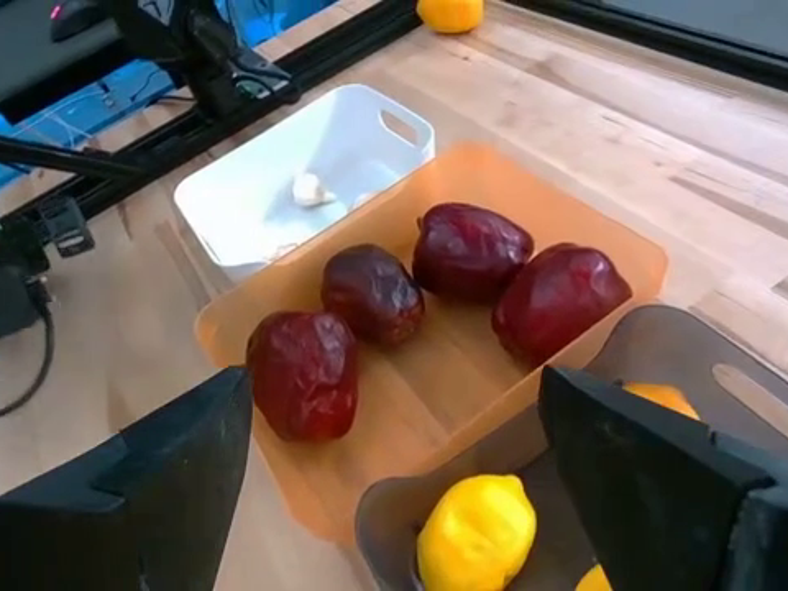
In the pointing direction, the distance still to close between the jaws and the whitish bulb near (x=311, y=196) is 16in.
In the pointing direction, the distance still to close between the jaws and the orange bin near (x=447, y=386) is 9in.
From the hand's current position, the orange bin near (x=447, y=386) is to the right.
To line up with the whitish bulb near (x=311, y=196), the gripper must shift left.
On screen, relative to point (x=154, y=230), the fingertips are lower.
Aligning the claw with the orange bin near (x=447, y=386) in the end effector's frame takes 2in right and 5in down.
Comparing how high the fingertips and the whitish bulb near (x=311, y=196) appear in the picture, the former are lower.
